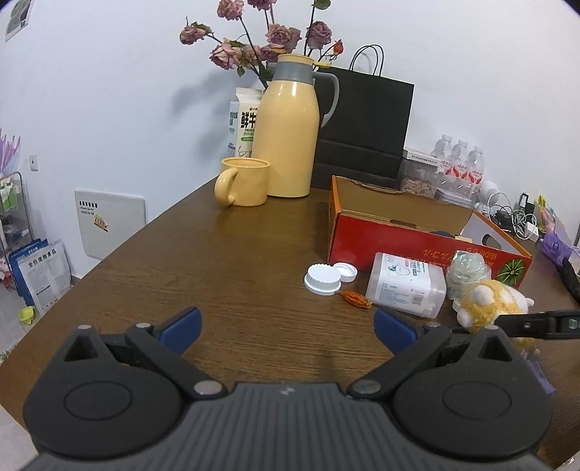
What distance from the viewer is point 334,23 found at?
1.936 ft

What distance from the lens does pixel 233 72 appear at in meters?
0.69

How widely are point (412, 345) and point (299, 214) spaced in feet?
1.39

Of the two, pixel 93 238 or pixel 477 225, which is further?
pixel 93 238

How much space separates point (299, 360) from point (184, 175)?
80.0 cm

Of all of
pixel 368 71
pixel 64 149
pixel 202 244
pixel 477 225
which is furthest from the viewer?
pixel 64 149

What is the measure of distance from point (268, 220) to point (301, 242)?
8.6 centimetres

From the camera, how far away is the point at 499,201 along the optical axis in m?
0.71

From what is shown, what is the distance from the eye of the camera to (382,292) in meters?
0.26

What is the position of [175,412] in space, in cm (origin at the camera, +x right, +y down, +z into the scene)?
(-2.5, 3.7, 4.7)

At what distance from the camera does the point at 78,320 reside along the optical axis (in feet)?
0.62

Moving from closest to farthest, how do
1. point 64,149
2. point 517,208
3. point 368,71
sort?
point 368,71 < point 517,208 < point 64,149

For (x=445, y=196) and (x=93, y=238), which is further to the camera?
(x=93, y=238)

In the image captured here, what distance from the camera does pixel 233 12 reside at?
1.497ft

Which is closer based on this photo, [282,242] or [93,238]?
[282,242]

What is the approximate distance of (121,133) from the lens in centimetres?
79.7

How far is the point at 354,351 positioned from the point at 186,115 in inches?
32.76

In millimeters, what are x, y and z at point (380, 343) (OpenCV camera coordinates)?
(85, 93, 227)

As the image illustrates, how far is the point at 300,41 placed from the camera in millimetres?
512

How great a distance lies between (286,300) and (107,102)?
1012 millimetres

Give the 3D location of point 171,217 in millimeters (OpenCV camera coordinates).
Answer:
(-192, -40, 415)

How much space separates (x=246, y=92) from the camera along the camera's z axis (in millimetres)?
575

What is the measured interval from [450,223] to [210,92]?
75.6cm
